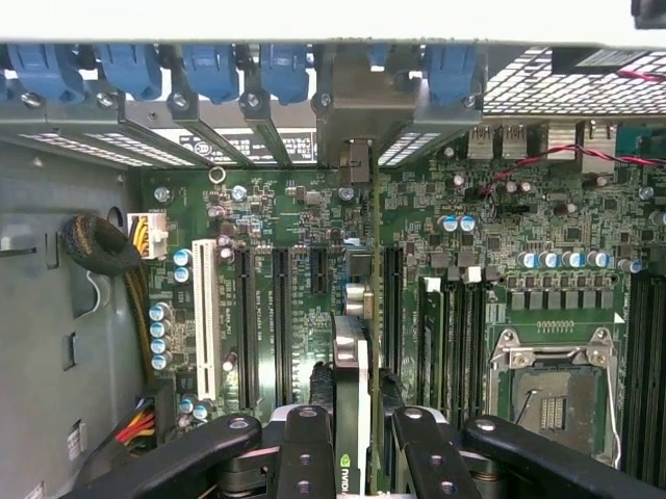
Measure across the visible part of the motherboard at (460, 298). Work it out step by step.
Real size: about 27.4 cm
Opposite edges: (149, 273), (629, 312)
Apparent size = sqrt((629 - 149)^2 + (312 - 273)^2) = 482 px
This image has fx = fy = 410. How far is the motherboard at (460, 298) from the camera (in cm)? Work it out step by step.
Depth = focal length * real size / apparent size = 410 * 27.4 / 482 = 23.3 cm
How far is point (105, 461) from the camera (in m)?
0.175
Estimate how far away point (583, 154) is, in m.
0.198
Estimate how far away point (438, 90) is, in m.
0.108
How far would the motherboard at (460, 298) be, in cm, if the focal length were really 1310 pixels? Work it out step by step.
Depth = focal length * real size / apparent size = 1310 * 27.4 / 482 = 74.5 cm
